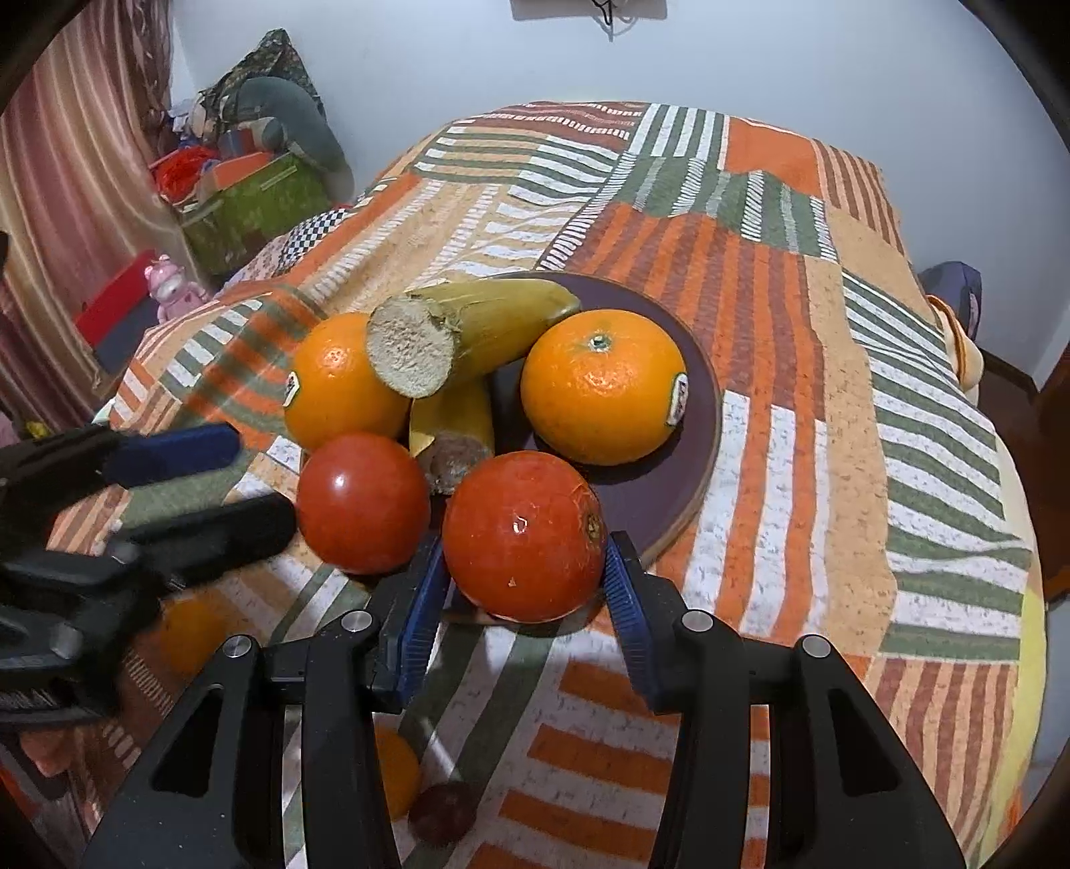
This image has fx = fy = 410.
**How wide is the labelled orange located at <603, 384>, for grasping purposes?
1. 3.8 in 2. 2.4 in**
2

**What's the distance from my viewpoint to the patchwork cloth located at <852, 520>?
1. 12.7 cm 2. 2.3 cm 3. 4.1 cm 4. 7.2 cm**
1

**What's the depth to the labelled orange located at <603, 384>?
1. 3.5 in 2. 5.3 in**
2

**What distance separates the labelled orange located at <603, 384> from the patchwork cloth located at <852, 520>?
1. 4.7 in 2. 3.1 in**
1

